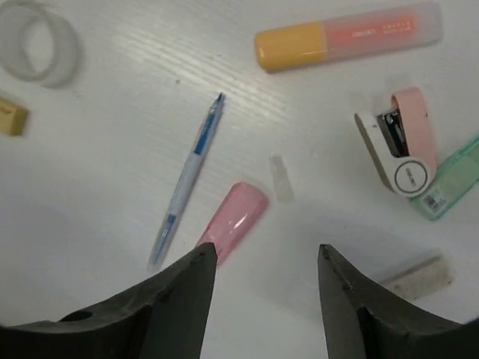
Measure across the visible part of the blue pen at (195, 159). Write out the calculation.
Actual span ≈ 14.6 cm
Endpoints: (151, 270), (222, 93)
Span in pixels = √((222 − 151)² + (270 − 93)²) = 191 px
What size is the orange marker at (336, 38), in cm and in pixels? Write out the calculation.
Actual span ≈ 12.0 cm
Endpoints: (257, 53), (441, 19)
Span in pixels = √((441 − 257)² + (53 − 19)²) = 187 px
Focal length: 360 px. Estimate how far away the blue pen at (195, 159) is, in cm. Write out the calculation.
Distance from the camera = focal length × actual span ÷ span in pixels = 360 × 14.6 ÷ 191 = 27.5 cm
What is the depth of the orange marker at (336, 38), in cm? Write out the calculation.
Distance from the camera = focal length × actual span ÷ span in pixels = 360 × 12.0 ÷ 187 = 23.1 cm
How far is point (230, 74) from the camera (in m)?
0.25
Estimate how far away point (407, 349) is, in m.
0.04
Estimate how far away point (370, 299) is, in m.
0.09
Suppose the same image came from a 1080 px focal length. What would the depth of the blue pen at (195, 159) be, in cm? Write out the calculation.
Distance from the camera = focal length × actual span ÷ span in pixels = 1080 × 14.6 ÷ 191 = 82.6 cm
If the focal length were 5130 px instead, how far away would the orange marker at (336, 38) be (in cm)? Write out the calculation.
Distance from the camera = focal length × actual span ÷ span in pixels = 5130 × 12.0 ÷ 187 = 329.2 cm
